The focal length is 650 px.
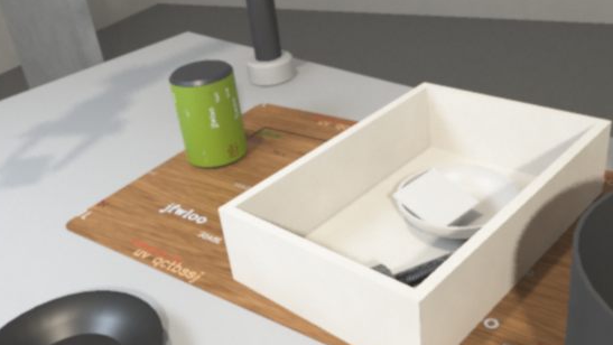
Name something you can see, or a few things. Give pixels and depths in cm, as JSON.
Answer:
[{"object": "can", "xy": [209, 113], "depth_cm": 72.9}, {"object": "tile", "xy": [435, 198], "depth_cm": 60.2}]

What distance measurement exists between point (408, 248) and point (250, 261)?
0.14 metres

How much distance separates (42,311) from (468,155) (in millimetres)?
454

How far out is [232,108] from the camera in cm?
74.4

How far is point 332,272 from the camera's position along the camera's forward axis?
47.1cm

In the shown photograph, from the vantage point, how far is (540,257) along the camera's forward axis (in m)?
0.56

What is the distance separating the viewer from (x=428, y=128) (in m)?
0.74

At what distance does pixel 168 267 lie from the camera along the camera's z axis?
608 mm

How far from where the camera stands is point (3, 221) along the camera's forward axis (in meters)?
0.72

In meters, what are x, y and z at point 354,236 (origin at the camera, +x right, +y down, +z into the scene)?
(0.045, 0.060, 0.611)

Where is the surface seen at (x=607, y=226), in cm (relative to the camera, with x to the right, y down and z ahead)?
(20.0, 3.6, 43.9)

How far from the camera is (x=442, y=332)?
0.46 m

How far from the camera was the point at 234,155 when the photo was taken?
2.511ft

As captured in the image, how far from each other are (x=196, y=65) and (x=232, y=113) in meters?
0.07
